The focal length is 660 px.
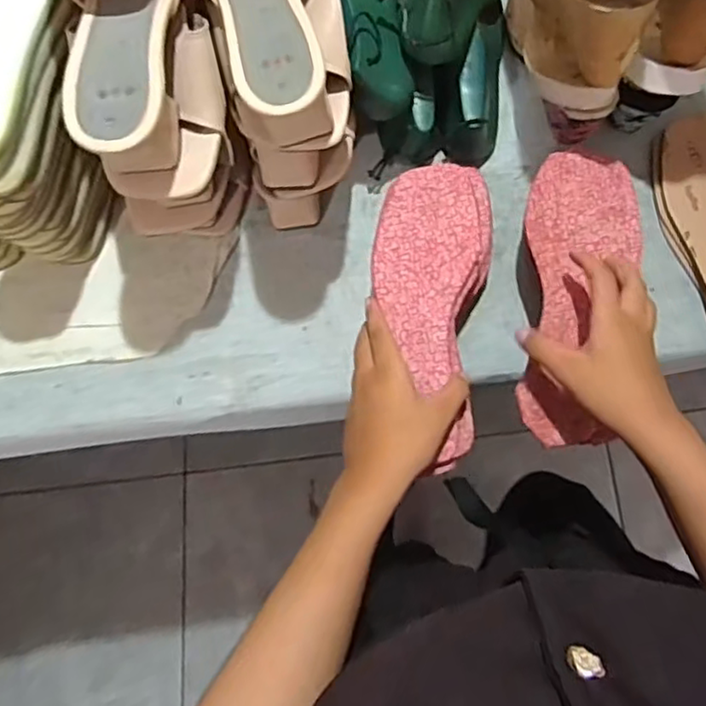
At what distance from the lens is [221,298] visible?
24.44 inches

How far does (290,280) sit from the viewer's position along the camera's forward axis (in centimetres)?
62.1

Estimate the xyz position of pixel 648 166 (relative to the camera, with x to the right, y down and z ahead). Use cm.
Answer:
(29.6, -18.7, 60.6)

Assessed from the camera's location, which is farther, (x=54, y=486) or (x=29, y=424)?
(x=54, y=486)

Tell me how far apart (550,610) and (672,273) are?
0.418 metres

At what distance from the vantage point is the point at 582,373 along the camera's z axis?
1.455 feet

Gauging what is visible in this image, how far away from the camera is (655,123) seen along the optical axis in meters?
0.609

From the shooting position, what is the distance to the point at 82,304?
632mm

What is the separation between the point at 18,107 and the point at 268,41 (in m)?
0.177

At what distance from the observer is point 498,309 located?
1.983ft

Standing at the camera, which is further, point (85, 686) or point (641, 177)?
point (85, 686)

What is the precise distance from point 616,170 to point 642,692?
1.382 feet

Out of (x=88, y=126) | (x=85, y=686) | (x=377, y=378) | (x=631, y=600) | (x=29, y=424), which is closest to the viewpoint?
(x=631, y=600)

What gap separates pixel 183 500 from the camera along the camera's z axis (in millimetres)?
1352

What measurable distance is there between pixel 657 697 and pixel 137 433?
1.509 ft

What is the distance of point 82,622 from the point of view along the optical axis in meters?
1.375

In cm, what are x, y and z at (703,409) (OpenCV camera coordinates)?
(73.8, 11.0, 134.9)

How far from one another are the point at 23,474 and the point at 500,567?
1.137 m

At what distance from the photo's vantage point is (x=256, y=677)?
1.339ft

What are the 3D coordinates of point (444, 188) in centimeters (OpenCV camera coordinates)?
(8.0, -14.3, 54.5)

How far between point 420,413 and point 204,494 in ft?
3.132

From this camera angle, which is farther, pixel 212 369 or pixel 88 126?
pixel 212 369

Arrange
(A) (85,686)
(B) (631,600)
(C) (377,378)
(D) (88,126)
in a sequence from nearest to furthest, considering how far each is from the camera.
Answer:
(B) (631,600)
(D) (88,126)
(C) (377,378)
(A) (85,686)
